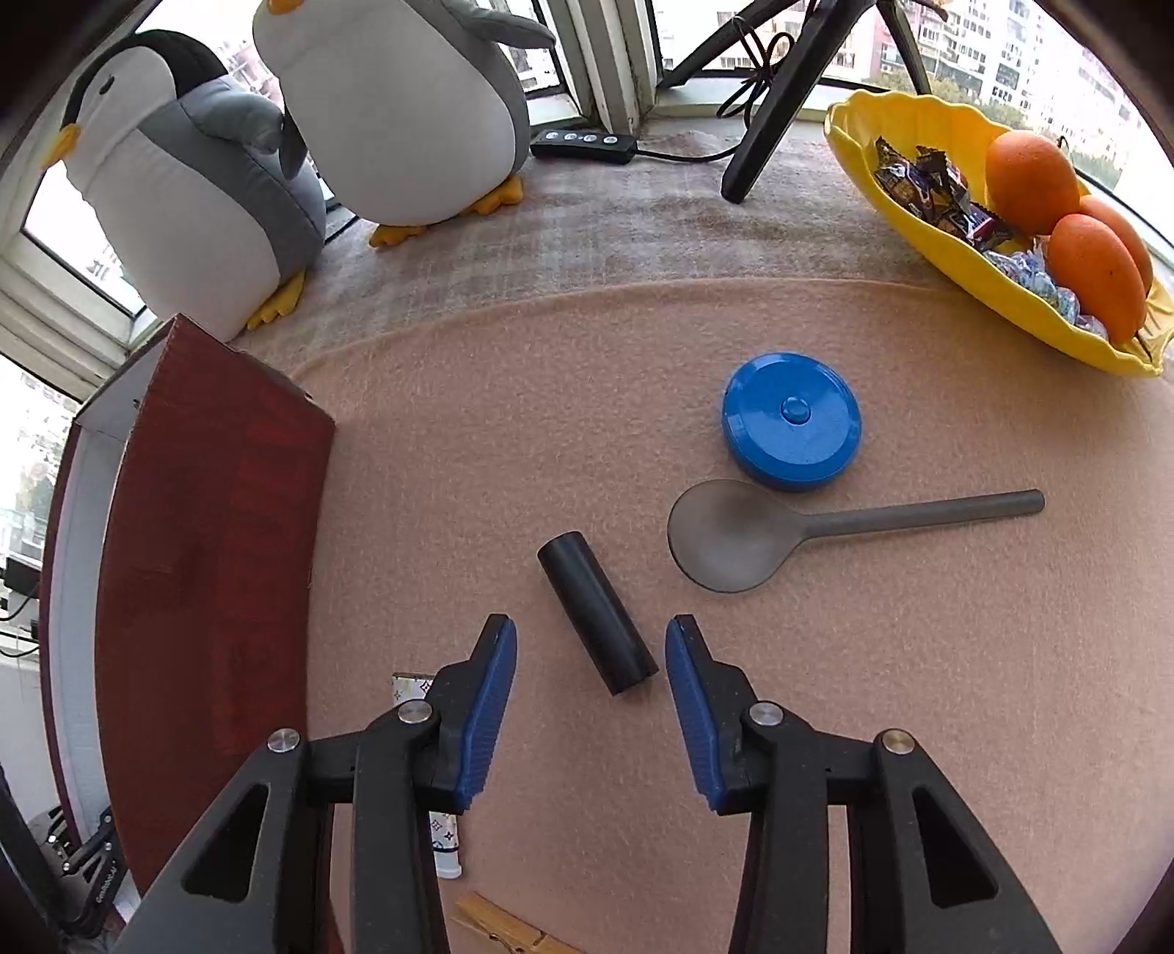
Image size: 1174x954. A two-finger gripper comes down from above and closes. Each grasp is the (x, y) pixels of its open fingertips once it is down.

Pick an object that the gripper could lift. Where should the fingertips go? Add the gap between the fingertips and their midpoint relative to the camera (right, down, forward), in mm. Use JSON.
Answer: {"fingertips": [[548, 640], [652, 583]], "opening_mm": 39, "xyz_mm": [3, 33, 144]}

